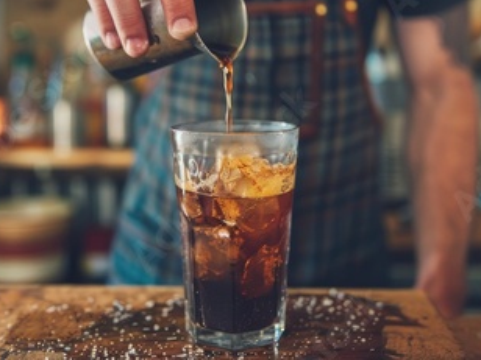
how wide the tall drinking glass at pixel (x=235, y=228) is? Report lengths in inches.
2.9 in
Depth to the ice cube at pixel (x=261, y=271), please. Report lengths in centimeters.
74.2 cm
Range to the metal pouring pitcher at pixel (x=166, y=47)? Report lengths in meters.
0.764 m
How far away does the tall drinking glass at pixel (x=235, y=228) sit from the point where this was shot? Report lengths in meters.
0.727 m
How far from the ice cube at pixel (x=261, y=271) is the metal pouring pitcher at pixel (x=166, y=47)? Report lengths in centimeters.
17.0 cm
